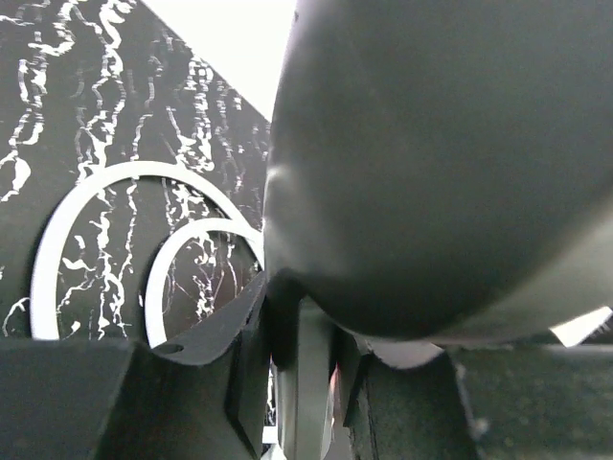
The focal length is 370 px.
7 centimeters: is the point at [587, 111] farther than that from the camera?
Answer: No.
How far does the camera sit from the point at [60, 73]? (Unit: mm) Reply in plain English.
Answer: Along the camera's viewing axis, the point at [60, 73] is 341 millimeters out.
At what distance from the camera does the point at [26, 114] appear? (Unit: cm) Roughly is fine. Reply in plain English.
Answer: The point at [26, 114] appears at a camera distance of 30 centimeters.
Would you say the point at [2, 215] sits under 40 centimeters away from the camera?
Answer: Yes.
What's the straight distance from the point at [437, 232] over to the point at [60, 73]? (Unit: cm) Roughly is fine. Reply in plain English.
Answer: A string stretched from the point at [437, 232] to the point at [60, 73] would measure 41 centimeters.
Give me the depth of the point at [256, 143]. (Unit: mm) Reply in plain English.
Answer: The point at [256, 143] sits 620 millimeters from the camera.
